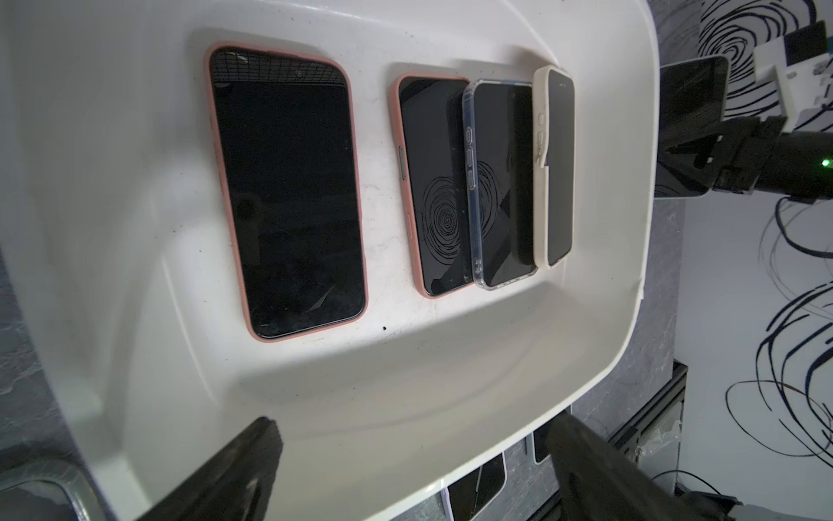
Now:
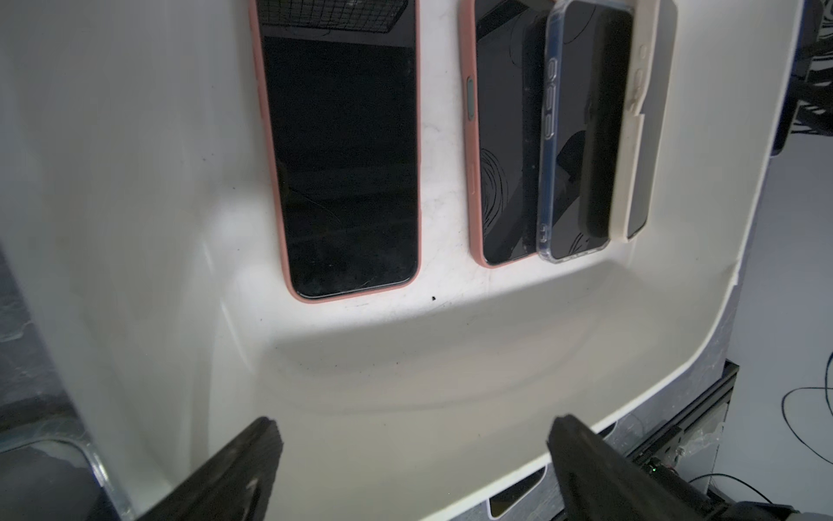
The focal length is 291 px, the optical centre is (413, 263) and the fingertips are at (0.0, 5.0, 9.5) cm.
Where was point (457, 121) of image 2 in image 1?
[394, 180]
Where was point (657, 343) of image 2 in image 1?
[585, 350]
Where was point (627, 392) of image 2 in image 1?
[560, 395]
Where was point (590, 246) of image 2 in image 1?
[521, 273]
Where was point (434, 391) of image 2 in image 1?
[387, 411]
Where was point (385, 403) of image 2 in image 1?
[343, 425]
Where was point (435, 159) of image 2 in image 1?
[377, 212]
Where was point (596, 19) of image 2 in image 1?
[506, 93]
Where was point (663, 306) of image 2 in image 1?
[589, 320]
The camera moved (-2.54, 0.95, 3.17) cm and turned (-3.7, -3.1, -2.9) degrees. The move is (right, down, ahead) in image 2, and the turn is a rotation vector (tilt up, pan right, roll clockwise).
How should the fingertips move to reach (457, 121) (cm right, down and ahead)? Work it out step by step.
In image 1: (394, 180)
Lens distortion: small
With the camera's turn undone = (394, 180) rotated by (3.7, 3.1, 2.9) degrees = (414, 159)
Parallax in x = 414 − 457 = -43 px
Pixels from centre = 414 − 413 = 1 px
Depth = (focal length × move right − pixels from centre × move ahead) ÷ parallax = (291 × (-2.54) − 1 × 3.17) ÷ (-43) = (-739.14 − 3.17) ÷ (-43) = -742.31 ÷ (-43) = 17.3 cm
Right of the camera ≈ 2.6 cm
Down from the camera ≈ -7.9 cm
From the fingertips = (right, down, depth) − fingertips = (2.6, -7.9, 17.3) − (0.0, 5.0, 9.5) = (2.6, -12.9, 7.8) cm
Between the fingers? no
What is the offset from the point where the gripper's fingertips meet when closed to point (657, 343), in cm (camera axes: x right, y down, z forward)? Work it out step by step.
In image 1: (585, 350)
Lens distortion: small
With the camera's turn undone = (585, 350) rotated by (3.7, 3.1, 2.9) degrees = (599, 341)
Parallax in x = 599 − 657 = -58 px
Pixels from centre = 599 − 413 = 186 px
Depth = (focal length × move right − pixels from centre × move ahead) ÷ parallax = (291 × (-2.54) − 186 × 3.17) ÷ (-58) = (-739.14 − 589.62) ÷ (-58) = -1328.76 ÷ (-58) = 22.9 cm
Right of the camera ≈ 19.2 cm
Down from the camera ≈ 5.9 cm
From the fingertips = (right, down, depth) − fingertips = (19.2, 5.9, 22.9) − (0.0, 5.0, 9.5) = (19.2, 0.9, 13.4) cm
Between the fingers? no
